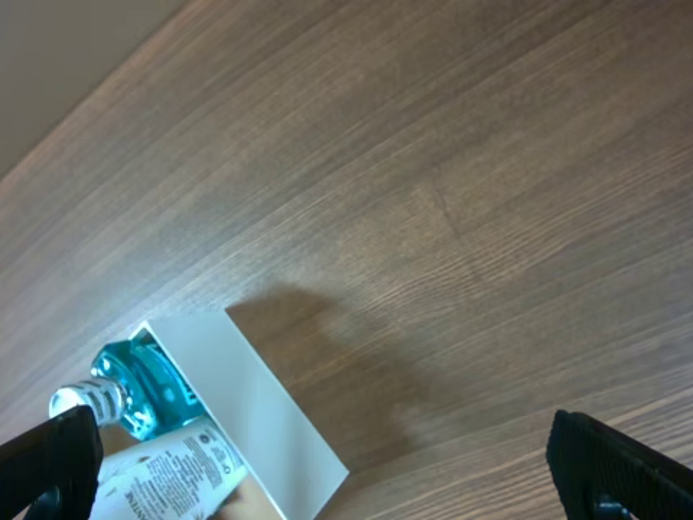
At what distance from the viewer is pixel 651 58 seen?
331 millimetres

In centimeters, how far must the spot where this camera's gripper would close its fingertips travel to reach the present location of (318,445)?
33.0

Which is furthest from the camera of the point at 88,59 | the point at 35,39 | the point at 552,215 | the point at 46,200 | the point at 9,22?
the point at 46,200

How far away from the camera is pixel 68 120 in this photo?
0.52 m

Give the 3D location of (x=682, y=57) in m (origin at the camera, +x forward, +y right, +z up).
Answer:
(0.325, 0.232, 0.140)

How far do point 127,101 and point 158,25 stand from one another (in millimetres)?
84

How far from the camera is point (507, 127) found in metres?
0.36

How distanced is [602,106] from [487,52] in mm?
95

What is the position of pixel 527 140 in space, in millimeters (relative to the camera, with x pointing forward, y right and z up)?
(357, 138, 91)

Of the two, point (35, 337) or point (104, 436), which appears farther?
point (35, 337)

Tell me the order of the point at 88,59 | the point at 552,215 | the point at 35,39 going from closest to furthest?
the point at 552,215 < the point at 35,39 < the point at 88,59

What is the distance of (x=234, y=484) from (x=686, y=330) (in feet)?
1.09

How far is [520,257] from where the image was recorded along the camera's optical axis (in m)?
0.36

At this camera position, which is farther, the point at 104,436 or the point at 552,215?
the point at 104,436

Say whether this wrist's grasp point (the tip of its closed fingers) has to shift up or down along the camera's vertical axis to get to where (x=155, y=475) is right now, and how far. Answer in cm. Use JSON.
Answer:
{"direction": "down", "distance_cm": 9.7}

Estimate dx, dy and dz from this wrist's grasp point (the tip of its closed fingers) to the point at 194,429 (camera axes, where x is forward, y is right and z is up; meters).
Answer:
(0.235, -0.106, -0.086)

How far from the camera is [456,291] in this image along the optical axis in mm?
373

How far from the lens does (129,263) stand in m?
0.48

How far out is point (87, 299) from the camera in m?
0.50

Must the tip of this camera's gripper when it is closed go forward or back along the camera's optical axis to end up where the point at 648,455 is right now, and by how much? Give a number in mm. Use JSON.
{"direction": "back", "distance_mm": 20}

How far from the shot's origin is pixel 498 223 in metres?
0.36

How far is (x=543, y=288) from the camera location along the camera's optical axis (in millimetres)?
352

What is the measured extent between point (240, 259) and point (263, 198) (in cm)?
6.1

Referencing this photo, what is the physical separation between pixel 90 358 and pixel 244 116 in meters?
0.31

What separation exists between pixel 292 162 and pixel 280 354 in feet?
0.57

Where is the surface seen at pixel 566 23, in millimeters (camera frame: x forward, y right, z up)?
(350, 165, 177)

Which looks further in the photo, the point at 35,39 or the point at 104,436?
the point at 104,436
